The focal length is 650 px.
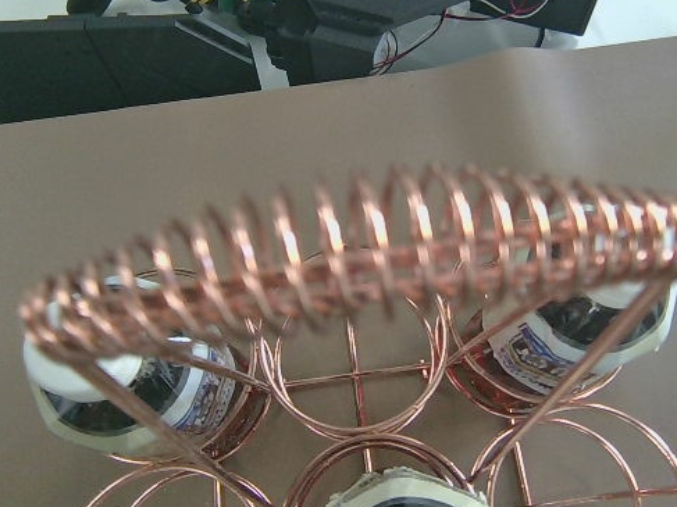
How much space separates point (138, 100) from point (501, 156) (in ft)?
0.949

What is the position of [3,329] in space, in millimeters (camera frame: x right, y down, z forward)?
(-211, 48, 422)

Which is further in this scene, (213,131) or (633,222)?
(213,131)

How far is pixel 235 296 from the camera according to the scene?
0.291ft

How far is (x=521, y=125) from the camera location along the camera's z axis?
18.03 inches

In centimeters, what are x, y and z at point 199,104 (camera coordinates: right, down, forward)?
(-10.1, -10.9, 47.5)

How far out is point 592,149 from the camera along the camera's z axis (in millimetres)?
450

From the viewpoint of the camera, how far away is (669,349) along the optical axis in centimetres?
39.9

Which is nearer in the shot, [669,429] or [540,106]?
[669,429]

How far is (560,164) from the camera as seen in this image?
447 mm

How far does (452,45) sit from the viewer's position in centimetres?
59.7

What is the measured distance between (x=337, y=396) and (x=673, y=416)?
20.4 centimetres

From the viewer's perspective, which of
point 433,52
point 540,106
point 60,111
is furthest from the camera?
point 433,52

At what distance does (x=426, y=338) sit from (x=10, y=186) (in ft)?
0.995

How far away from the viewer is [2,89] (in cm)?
50.2

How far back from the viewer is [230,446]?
14.63 inches

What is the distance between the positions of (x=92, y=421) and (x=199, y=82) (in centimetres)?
34.3

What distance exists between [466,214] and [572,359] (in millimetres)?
157

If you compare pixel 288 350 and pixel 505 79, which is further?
pixel 505 79

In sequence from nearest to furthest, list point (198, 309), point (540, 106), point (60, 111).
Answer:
point (198, 309) → point (540, 106) → point (60, 111)

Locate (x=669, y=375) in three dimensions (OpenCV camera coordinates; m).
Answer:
(0.205, 0.076, 0.393)

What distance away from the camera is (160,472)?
0.385 metres

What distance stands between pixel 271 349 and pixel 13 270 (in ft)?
0.592
